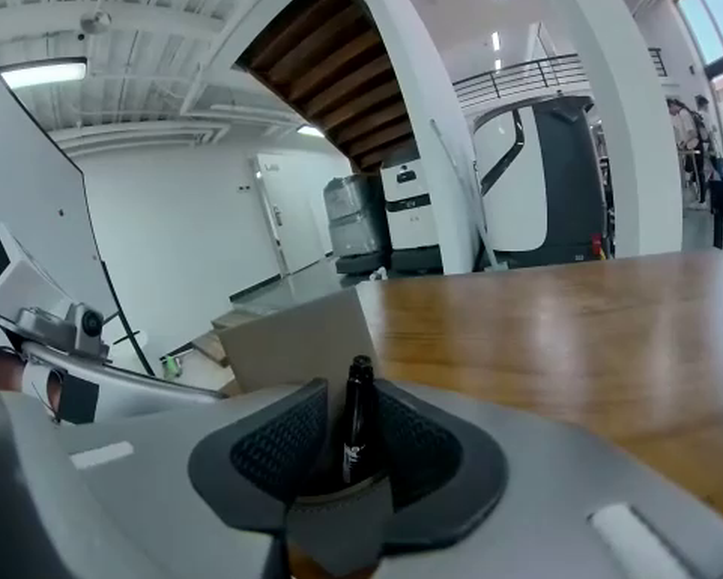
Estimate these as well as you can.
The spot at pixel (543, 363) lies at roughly 23cm from the camera.
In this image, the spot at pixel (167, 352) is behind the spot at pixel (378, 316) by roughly 166cm.
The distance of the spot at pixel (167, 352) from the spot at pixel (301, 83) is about 330cm.
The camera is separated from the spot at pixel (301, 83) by 167cm.
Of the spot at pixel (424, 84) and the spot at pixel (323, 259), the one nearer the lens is the spot at pixel (424, 84).
